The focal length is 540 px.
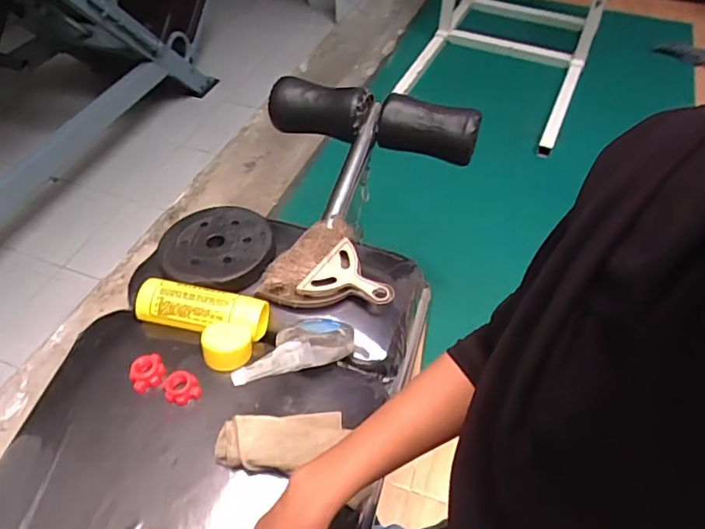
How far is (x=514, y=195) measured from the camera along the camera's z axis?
192.9 centimetres

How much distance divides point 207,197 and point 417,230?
2.420 ft

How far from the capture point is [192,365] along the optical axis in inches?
28.45

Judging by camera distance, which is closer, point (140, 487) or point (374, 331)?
point (140, 487)

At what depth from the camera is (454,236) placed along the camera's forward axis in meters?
1.907

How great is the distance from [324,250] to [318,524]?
489mm

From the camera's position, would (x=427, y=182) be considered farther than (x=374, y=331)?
Yes

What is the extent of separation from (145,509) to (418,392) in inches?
14.81

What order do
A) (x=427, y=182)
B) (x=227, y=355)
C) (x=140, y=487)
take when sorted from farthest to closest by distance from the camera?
(x=427, y=182), (x=227, y=355), (x=140, y=487)

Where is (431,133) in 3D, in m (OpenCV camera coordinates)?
(0.170, -0.280, 1.156)

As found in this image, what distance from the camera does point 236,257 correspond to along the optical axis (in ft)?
2.789

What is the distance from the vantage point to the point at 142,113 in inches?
93.04

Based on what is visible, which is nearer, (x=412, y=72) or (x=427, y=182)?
(x=427, y=182)

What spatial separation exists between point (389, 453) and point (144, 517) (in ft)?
1.144

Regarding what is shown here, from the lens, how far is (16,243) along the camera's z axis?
1917 millimetres

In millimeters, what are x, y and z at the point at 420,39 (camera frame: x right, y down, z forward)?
(268, -892, 2141)

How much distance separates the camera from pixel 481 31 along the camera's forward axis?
216.6 centimetres

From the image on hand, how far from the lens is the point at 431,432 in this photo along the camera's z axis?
17.49 inches

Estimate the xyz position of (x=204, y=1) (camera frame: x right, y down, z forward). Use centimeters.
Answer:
(-55.6, -98.5, 202.1)

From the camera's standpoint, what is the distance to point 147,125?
2.408 m

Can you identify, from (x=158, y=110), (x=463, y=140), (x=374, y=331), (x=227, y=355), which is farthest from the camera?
(x=158, y=110)

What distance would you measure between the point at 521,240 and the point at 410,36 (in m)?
0.917

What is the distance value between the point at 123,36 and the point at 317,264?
1812mm
